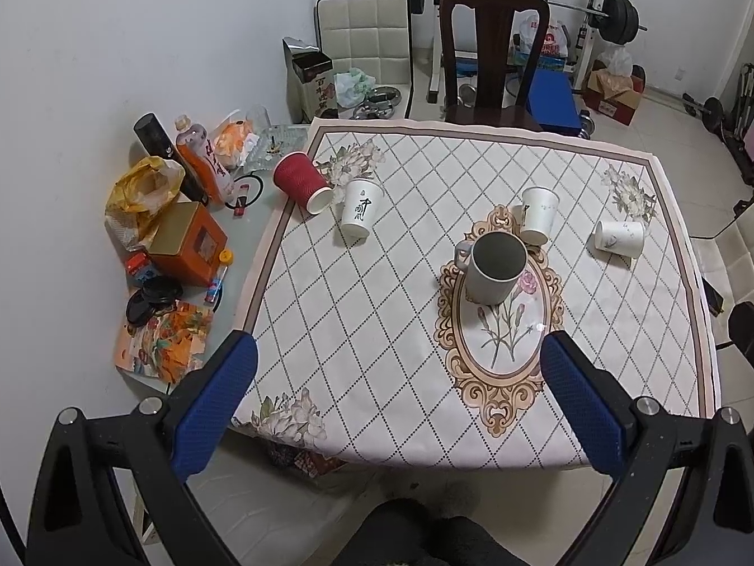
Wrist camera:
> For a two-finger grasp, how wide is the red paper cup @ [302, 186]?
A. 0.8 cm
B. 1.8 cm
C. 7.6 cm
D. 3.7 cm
C.
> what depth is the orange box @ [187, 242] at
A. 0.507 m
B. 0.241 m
A.
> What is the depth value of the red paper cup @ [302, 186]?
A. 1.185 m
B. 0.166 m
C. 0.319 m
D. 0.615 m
D.
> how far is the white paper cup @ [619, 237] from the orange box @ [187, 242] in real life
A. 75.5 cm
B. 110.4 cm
A.
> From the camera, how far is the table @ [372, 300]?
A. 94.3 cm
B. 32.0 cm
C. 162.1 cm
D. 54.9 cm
D.
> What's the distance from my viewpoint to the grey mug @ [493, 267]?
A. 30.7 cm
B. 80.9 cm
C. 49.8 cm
C.
